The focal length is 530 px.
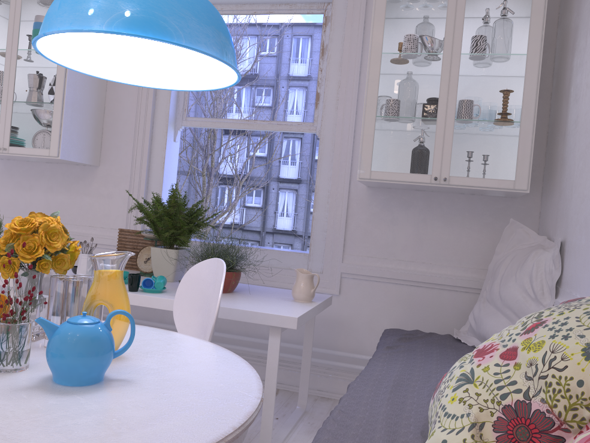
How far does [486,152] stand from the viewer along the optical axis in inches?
101

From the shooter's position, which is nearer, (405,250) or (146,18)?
(146,18)

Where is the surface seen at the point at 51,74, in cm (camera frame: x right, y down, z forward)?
(-147, -89, 320)

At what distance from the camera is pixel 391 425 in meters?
1.44

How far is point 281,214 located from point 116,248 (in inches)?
133

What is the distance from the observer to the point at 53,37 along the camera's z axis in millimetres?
1523

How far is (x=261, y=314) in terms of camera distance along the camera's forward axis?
2187 millimetres

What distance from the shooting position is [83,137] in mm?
3382

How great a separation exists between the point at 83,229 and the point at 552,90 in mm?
2992

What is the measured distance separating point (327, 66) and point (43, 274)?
7.40 feet

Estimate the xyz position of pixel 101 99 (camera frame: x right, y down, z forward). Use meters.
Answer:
(-1.28, -0.80, 3.51)

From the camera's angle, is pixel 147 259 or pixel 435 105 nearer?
pixel 435 105

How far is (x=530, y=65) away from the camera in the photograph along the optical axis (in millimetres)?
2508

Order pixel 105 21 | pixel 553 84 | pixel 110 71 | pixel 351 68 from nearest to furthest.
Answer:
pixel 105 21
pixel 110 71
pixel 553 84
pixel 351 68

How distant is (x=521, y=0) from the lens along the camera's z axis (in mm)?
2523

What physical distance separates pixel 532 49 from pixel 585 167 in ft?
2.51

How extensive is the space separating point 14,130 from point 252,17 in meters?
1.65

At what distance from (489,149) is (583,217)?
66 centimetres

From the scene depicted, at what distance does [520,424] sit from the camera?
1.00 metres

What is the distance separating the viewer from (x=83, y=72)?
1.67 metres

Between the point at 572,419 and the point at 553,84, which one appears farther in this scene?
the point at 553,84

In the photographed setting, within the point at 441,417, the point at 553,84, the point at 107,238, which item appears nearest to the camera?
the point at 441,417

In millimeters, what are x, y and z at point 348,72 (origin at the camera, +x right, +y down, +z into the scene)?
(316, -875, 3131)
